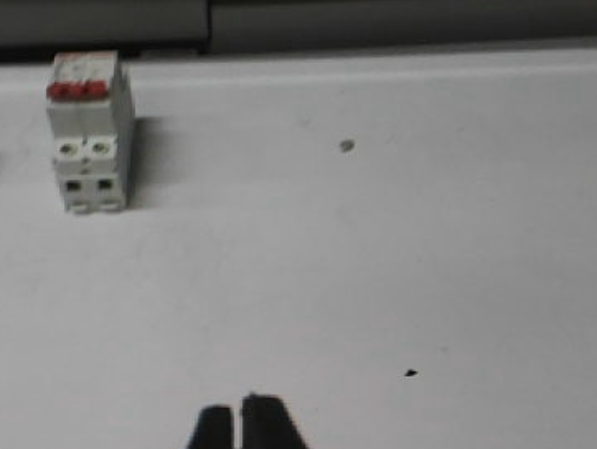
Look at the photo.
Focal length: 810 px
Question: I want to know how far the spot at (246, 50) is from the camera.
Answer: 561 mm.

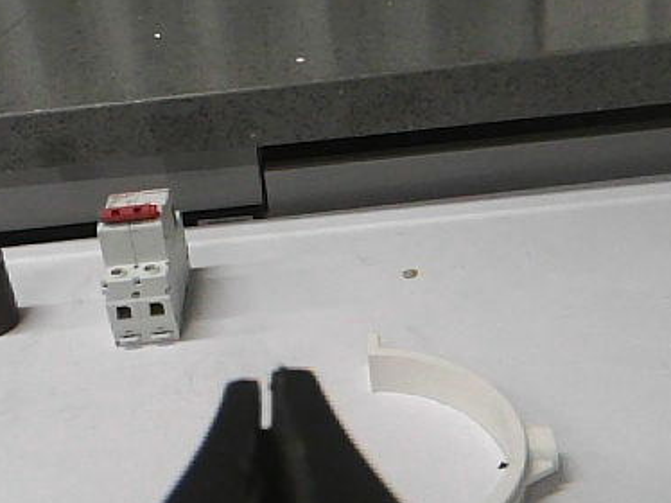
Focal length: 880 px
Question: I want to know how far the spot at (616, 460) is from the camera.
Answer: 379 mm.

